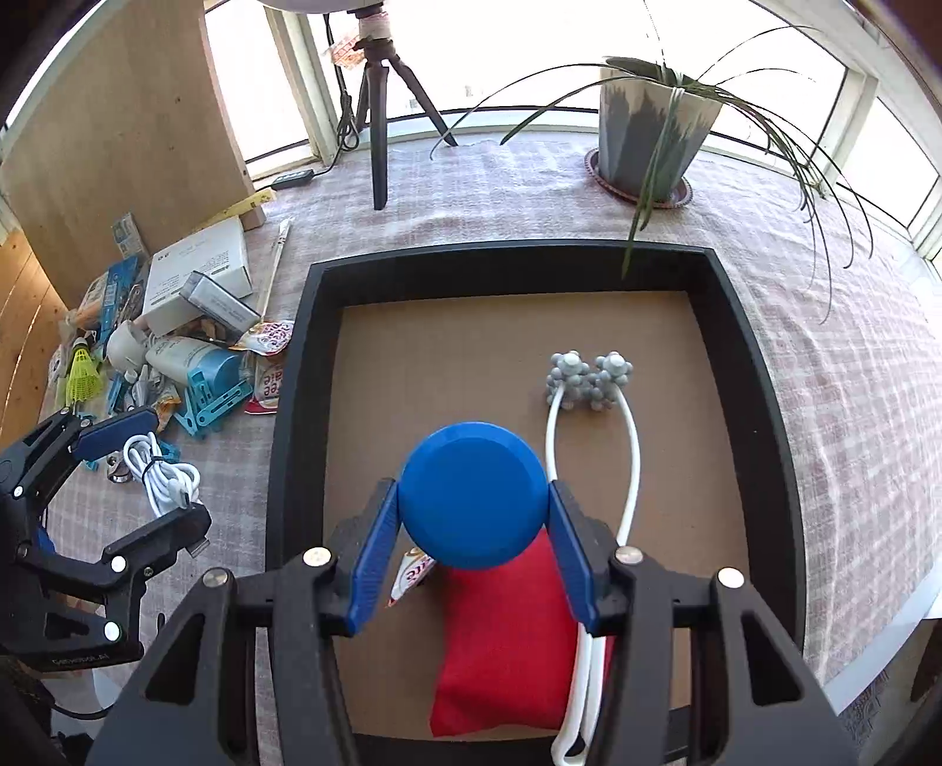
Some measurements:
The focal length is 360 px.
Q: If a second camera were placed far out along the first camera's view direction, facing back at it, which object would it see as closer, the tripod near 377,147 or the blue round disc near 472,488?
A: the tripod
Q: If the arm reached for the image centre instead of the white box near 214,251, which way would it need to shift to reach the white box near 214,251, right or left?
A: left
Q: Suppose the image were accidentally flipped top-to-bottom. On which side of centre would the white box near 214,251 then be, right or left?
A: left
